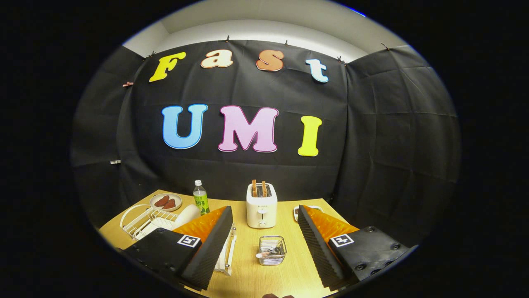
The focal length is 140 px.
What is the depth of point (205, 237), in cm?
7.5
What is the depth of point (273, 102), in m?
0.787
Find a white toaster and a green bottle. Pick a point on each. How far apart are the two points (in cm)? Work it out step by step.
White toaster: at (261, 205), depth ≈ 46.1 cm
Green bottle: at (201, 198), depth ≈ 49.7 cm
Gap across the image ≈ 26.1 cm
Depth gap = 49.7 − 46.1 = 3.6 cm
Straight-line distance = √(gap across the image² + depth gap²) = √(26.1² + 3.6²) = 26.3 cm
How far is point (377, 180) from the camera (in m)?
0.702
